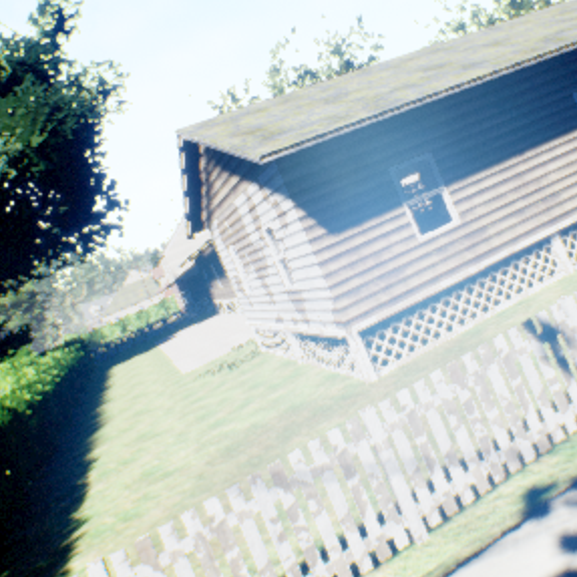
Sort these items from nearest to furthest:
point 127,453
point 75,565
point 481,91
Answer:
point 75,565 < point 481,91 < point 127,453

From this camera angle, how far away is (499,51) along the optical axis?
1367 centimetres

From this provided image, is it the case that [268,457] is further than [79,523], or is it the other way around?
[79,523]

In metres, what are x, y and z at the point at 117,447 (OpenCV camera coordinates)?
(-4.06, 3.73, 17.13)

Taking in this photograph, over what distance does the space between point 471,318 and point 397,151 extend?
3678 millimetres

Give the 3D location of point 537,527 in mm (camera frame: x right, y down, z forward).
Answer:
(2047, 1901, 5364)

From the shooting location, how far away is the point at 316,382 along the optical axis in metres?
14.2

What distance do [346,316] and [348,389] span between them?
1412 mm

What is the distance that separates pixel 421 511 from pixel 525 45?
36.6ft

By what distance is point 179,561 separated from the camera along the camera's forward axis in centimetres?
571

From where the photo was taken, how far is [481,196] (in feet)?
42.3

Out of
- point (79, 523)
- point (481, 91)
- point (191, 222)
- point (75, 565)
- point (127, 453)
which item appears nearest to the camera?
point (75, 565)

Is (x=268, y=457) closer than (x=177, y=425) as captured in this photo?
Yes

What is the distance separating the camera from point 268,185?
42.6 ft

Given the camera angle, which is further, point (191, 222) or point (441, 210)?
point (441, 210)

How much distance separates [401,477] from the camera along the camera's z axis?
6.18 m

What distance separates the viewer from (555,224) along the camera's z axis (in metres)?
13.3

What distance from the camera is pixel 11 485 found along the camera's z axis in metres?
14.4

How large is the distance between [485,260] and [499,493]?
7.21m

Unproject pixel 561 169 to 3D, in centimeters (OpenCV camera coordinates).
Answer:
(605, -262, 1338)

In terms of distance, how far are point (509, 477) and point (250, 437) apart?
657 cm

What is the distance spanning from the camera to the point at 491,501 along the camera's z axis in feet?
20.6

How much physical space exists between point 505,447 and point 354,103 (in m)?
8.22
